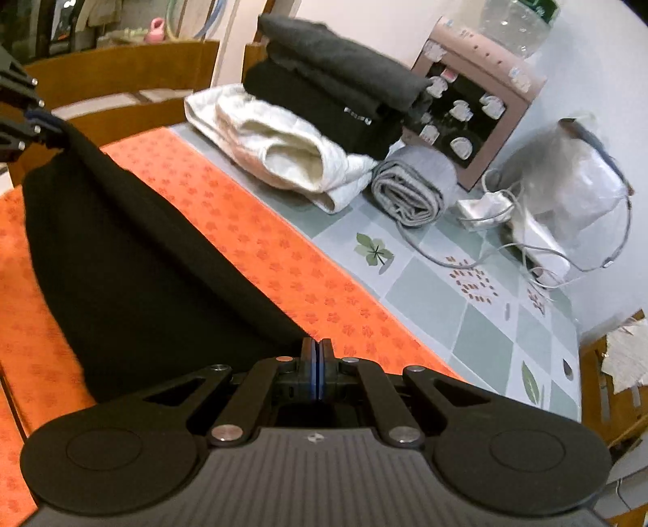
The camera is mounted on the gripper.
[request] Work out how far the surface at x=299, y=396 is from the camera's viewpoint.
[reply] 3.7 in
[request] Is the camera more than 0.8 in away from the surface at x=438, y=511?
[reply] yes
[request] Does the gap between the lens and the surface at x=344, y=132 exceed 10 in?
[reply] yes
[request] I'm trying to figure out if the surface at x=169, y=56 or the surface at x=234, y=70 is closer to the camera. Which?
[reply] the surface at x=169, y=56
